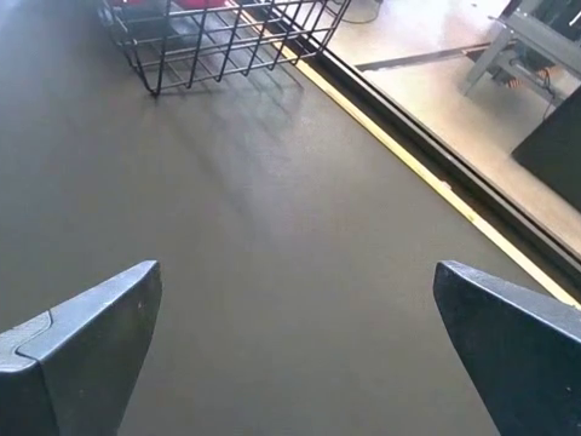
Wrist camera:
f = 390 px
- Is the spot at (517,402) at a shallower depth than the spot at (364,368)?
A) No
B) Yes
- B
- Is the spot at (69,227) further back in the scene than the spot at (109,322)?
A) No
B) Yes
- B
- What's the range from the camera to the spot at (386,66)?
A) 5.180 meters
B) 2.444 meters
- B
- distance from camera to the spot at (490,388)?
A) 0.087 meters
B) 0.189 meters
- A
